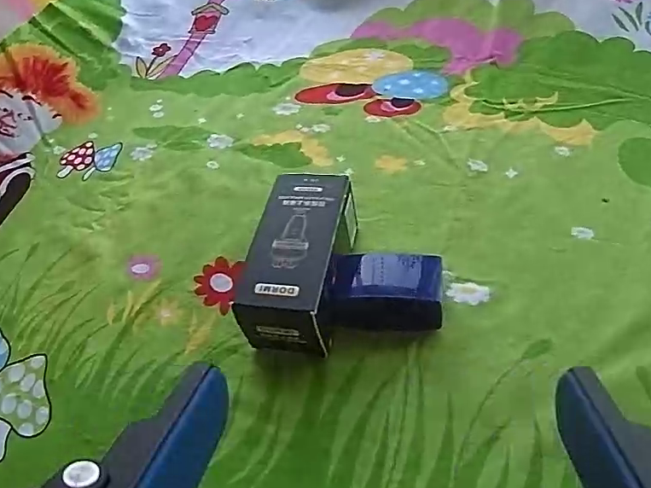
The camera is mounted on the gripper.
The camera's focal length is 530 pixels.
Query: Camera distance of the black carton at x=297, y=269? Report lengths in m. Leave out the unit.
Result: 0.224
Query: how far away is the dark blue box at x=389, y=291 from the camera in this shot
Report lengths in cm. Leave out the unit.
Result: 22.9
